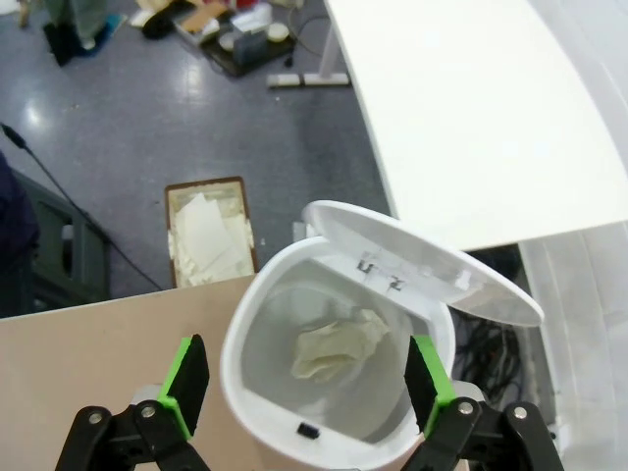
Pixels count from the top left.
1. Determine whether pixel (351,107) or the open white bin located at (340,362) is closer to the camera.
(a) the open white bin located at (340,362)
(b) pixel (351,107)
a
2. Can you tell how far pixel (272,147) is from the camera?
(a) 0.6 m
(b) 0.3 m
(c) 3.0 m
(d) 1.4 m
d
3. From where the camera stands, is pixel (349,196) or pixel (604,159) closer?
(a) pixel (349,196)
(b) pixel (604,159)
b
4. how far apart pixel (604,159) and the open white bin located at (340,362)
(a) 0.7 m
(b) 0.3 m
a
